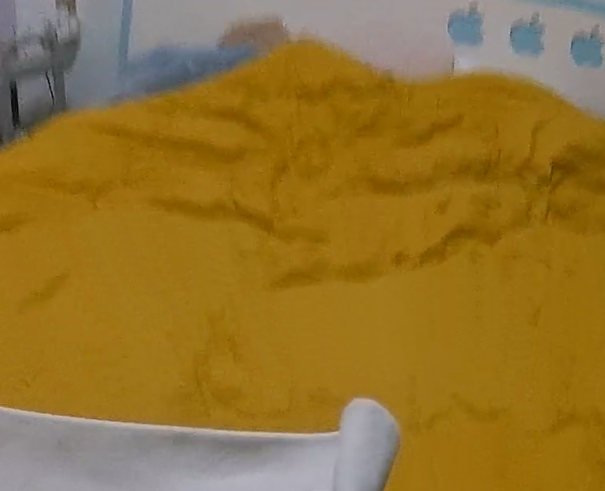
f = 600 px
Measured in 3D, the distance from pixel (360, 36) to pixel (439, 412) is 1.436 meters.
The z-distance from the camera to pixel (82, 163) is 1.102 meters.
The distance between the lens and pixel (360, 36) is 1.688 meters.
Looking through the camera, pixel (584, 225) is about 0.969 meters away.
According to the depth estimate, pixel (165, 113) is 1.278 meters from the camera.
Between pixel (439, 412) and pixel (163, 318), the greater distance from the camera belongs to pixel (163, 318).
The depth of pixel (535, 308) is 0.649 meters.
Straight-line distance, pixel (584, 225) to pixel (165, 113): 0.884 meters.
